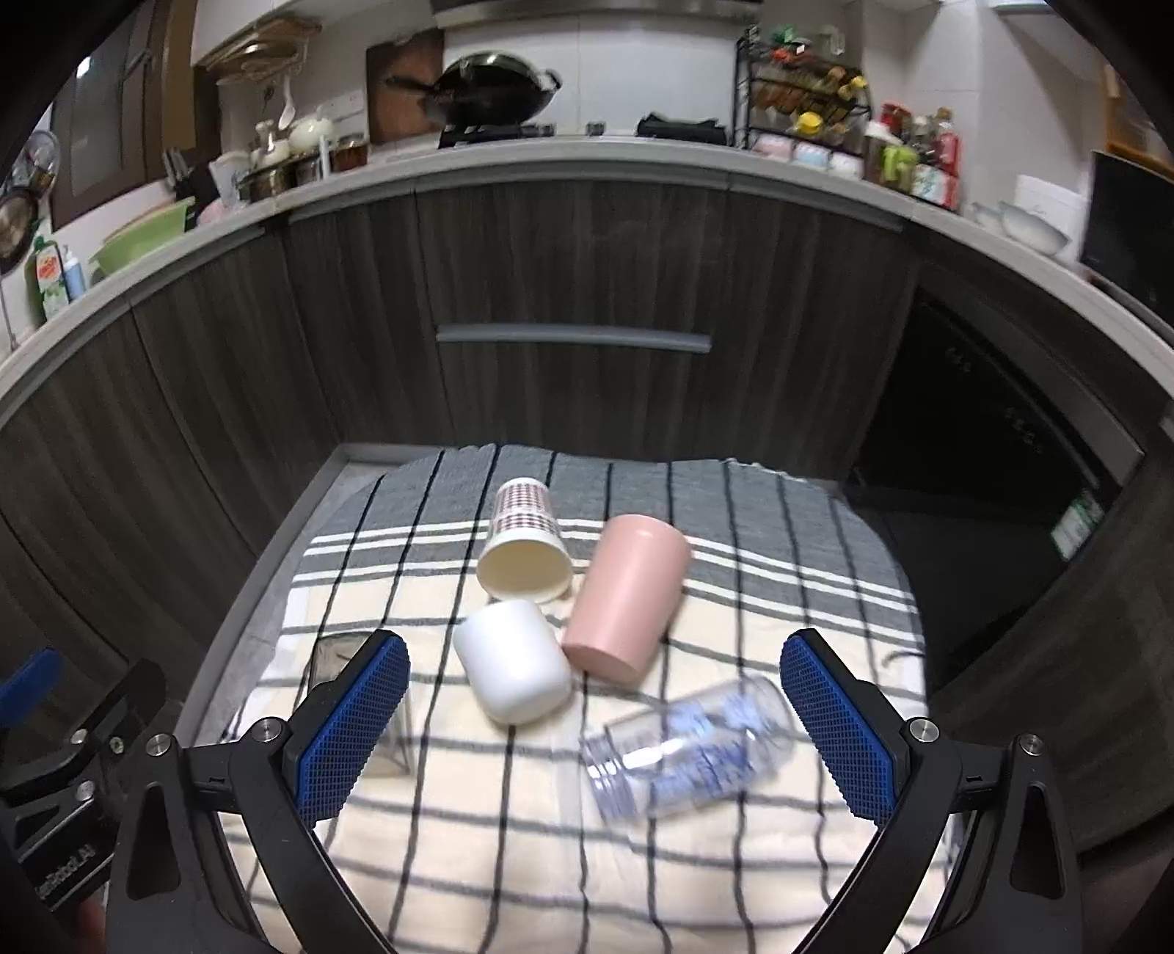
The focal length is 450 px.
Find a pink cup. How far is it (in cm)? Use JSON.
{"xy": [628, 595], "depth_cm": 30.0}
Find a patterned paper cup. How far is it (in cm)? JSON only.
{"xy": [523, 544], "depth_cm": 32.4}
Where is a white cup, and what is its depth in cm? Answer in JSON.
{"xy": [514, 661], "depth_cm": 26.2}
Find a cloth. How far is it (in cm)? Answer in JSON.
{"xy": [514, 845], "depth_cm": 22.4}
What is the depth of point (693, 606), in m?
0.362
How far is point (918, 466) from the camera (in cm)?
69.5
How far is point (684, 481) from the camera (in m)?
0.470
